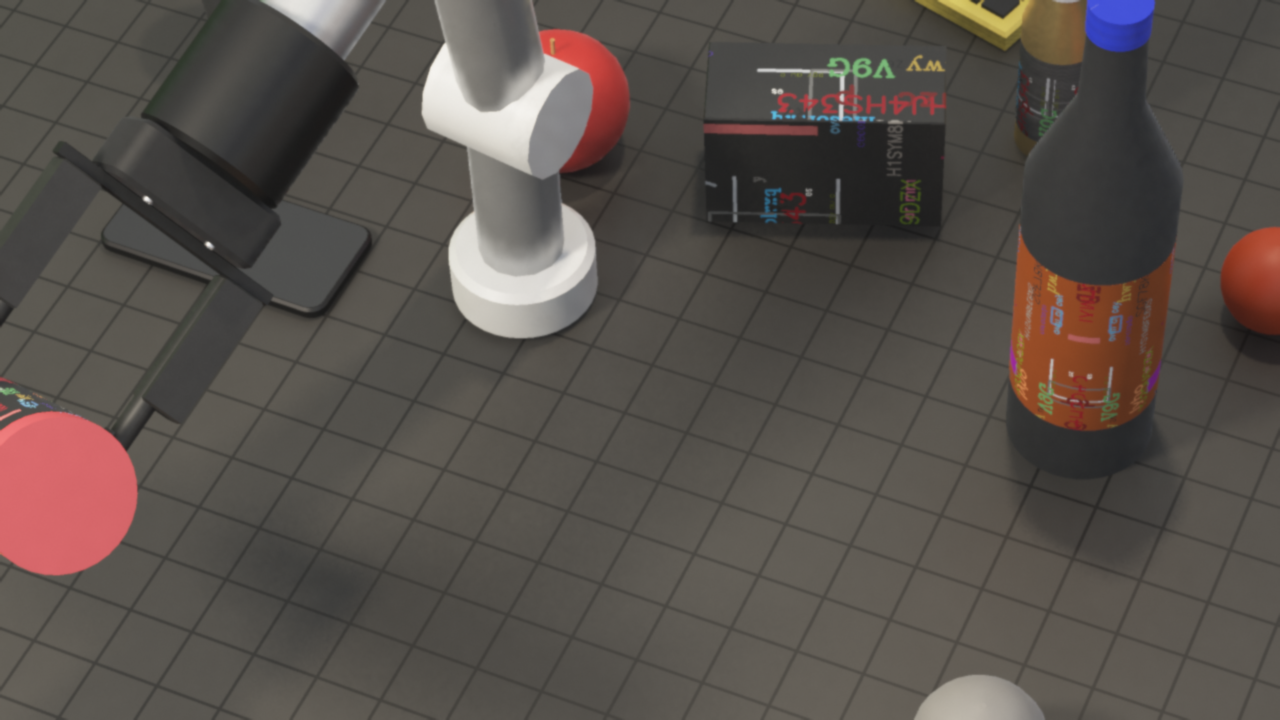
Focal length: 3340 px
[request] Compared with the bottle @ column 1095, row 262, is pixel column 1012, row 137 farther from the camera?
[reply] yes
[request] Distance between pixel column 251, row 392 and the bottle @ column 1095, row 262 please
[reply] About 0.47 meters.
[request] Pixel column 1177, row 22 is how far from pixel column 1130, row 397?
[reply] About 0.34 meters, straight-line.
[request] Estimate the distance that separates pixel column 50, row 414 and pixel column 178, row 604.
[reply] 0.36 meters or so.
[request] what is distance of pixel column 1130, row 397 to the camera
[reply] About 1.67 meters.
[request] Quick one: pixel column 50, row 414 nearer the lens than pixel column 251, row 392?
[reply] yes
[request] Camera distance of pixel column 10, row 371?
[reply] It's 1.79 meters away.
